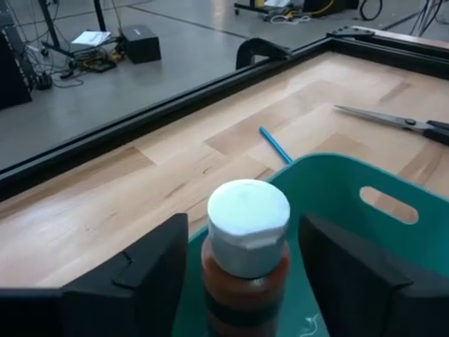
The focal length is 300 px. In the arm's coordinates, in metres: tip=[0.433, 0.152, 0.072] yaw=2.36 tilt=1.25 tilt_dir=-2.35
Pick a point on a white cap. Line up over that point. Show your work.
White cap: at (245, 238)
Going straight down, the gripper lands at: (245, 224)
Error right in the image ≈ -0.001 m
Error up in the image ≈ -0.016 m
Image right, in the arm's axes = (cos(yaw), sin(yaw)) = (cos(2.36), sin(2.36)) = (-0.710, 0.704)
Image up, in the arm's axes = (-sin(yaw), cos(yaw)) = (-0.704, -0.710)
Move = error right × image right + error up × image up = -0.001 × (-0.710, 0.704) + (-0.016) × (-0.704, -0.710) = (0.012, 0.011) m
Target = tip + move = (0.433, 0.152) + (0.012, 0.011) = (0.445, 0.163) m
Length of the move = √(0.012² + 0.011²) = 0.016 m
Already lined up (within 0.02 m)? 0.016 < 0.02, so yes
